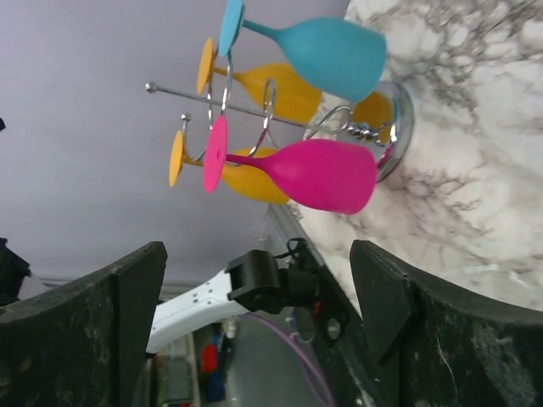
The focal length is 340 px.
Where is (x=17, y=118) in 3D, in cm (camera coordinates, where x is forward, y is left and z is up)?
(57.7, 44.7, 15.2)

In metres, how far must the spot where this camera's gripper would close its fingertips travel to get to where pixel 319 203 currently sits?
0.217

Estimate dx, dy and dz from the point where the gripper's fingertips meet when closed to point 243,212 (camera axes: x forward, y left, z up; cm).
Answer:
(65.0, 6.5, 0.1)

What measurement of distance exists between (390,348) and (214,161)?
252 mm

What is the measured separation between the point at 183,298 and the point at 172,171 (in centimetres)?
21.4

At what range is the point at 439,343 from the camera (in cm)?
7.4

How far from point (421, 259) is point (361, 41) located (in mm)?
246

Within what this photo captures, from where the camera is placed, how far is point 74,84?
575 millimetres

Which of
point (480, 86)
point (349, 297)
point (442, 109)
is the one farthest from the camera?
point (349, 297)

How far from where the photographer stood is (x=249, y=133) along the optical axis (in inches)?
27.89

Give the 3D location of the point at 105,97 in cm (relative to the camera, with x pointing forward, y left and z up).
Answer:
(59.9, 30.3, 19.4)

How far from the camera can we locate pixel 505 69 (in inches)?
12.38

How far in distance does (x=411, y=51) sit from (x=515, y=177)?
0.751 feet

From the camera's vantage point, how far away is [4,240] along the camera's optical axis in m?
0.418

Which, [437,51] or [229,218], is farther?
[229,218]

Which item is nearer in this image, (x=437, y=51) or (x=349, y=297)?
(x=437, y=51)

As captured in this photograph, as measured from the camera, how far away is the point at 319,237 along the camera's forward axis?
58.7 cm

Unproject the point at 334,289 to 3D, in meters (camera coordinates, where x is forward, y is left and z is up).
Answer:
(0.518, -0.096, -0.131)

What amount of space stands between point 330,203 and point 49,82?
1.740ft

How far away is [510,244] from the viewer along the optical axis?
11.41 inches

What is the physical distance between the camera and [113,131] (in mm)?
630

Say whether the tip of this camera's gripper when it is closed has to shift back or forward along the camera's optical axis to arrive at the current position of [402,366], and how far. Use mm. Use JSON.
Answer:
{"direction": "back", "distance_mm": 56}

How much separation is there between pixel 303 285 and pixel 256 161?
26.9 cm

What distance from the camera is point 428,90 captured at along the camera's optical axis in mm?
398

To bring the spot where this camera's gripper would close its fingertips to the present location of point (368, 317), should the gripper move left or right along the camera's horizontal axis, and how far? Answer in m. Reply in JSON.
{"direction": "right", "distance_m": 0.042}

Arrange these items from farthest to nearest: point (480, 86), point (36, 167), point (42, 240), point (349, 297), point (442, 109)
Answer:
point (42, 240), point (36, 167), point (349, 297), point (442, 109), point (480, 86)

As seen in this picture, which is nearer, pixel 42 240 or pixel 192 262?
pixel 42 240
